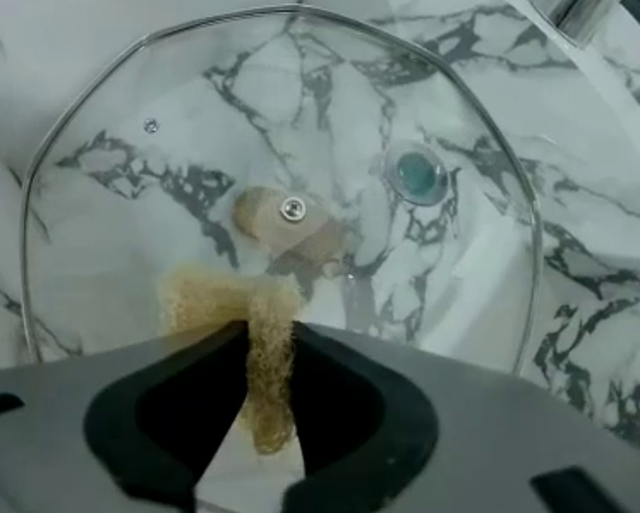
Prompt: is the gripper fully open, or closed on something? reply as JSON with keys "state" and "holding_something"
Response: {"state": "closed", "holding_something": true}

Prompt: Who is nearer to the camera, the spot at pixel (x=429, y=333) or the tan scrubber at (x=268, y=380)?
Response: tan scrubber at (x=268, y=380)

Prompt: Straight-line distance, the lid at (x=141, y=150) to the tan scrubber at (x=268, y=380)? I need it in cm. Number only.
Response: 18.5

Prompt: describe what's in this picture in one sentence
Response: A gripper with black fingertips holds a tan mesh scrubber over a clear glass lid with a metal rim, lying on a white surface with grey marble veining.

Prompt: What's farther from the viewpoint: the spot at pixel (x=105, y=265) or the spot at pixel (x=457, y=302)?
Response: spot at pixel (x=457, y=302)

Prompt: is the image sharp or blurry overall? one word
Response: Blurry

